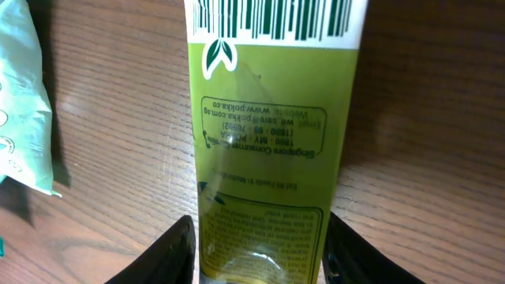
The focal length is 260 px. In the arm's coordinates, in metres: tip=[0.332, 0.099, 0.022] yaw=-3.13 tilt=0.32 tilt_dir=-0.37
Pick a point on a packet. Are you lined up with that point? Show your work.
Packet: at (272, 48)
Where the gripper would land: (249, 234)
Gap right in the picture ≈ 0.012 m
Gap up in the picture ≈ 0.065 m
Picture right, in the arm's axes = (cos(yaw), sin(yaw)) = (cos(-3.13), sin(-3.13)) = (-1.000, -0.012)
Picture up, in the arm's axes = (-sin(yaw), cos(yaw)) = (0.012, -1.000)
Move = gap right × picture right + gap up × picture up = 0.012 × (-1.000, -0.012) + 0.065 × (0.012, -1.000) = (-0.011, -0.065) m
Goal = tip + move = (0.332, 0.099) + (-0.011, -0.065) = (0.321, 0.034) m
Distance to move = √((-0.011)² + (-0.065)²) = 0.066 m
Lined up (within 0.02 m)? 0.066 ≥ 0.02, so no
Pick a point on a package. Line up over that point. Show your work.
Package: at (25, 109)
Where the gripper would land: (249, 234)
Gap right in the picture ≈ -0.137 m
Gap up in the picture ≈ 0.037 m
Picture right, in the arm's axes = (cos(yaw), sin(yaw)) = (cos(-3.13), sin(-3.13)) = (-1.000, -0.012)
Picture up, in the arm's axes = (-sin(yaw), cos(yaw)) = (0.012, -1.000)
Move = gap right × picture right + gap up × picture up = -0.137 × (-1.000, -0.012) + 0.037 × (0.012, -1.000) = (0.137, -0.035) m
Goal = tip + move = (0.332, 0.099) + (0.137, -0.035) = (0.469, 0.064) m
Distance to move = √(0.137² + (-0.035)²) = 0.141 m
Lined up to begin with (within 0.02 m)? 0.141 ≥ 0.02, so no
